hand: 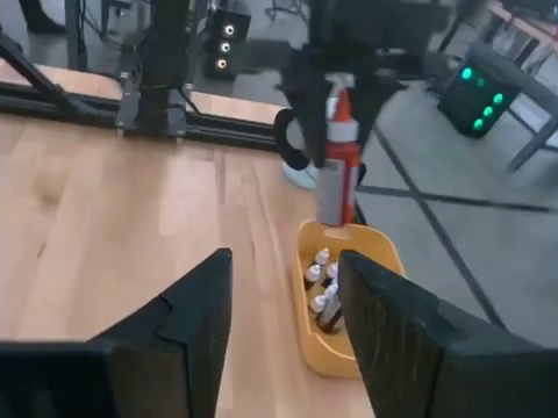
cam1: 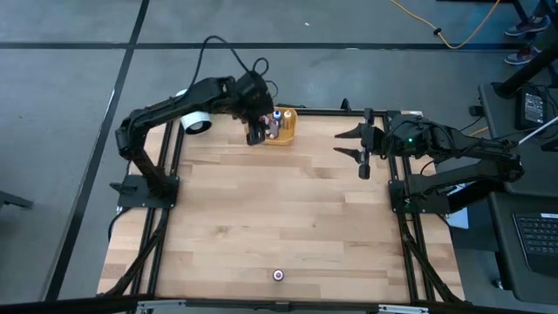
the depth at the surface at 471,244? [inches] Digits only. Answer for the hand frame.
85.9

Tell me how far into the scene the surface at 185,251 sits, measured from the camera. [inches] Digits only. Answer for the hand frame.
21.0

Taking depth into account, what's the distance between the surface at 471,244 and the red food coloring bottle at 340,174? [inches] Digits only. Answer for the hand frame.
83.5

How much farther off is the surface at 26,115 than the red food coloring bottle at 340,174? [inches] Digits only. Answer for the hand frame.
11.6

